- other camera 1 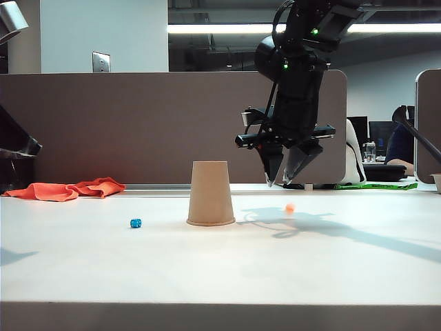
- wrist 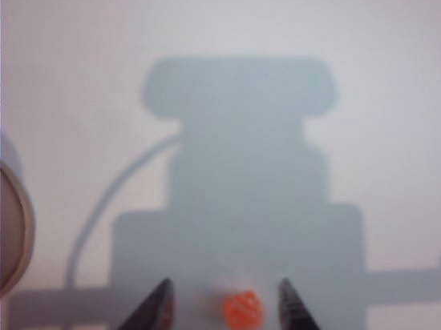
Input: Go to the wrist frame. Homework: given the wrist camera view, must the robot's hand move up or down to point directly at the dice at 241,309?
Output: The gripper should go down.
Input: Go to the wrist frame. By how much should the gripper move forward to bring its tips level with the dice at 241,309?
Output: That'd be 0.029 metres.
